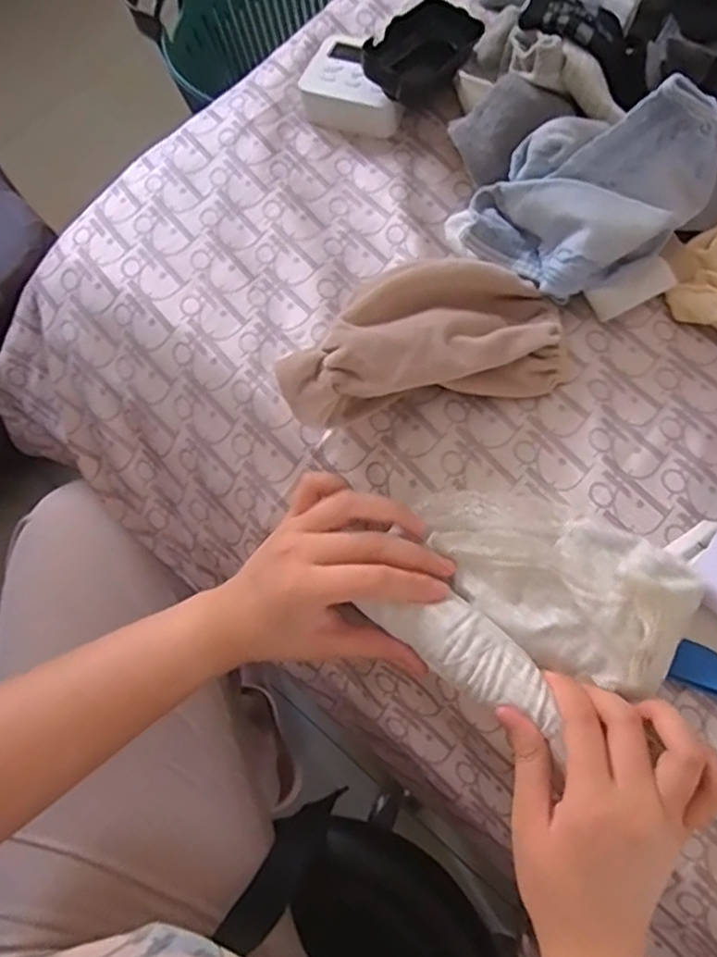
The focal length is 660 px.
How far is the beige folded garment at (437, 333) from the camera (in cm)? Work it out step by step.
Endpoints: (275, 370), (562, 325)
True size ≈ 17.9 cm
Apparent size = √((562 - 275)² + (370 - 325)²) = 291 px
Distance from the camera = focal length × true size / apparent size = 660 × 17.9 / 291 = 40.6 cm
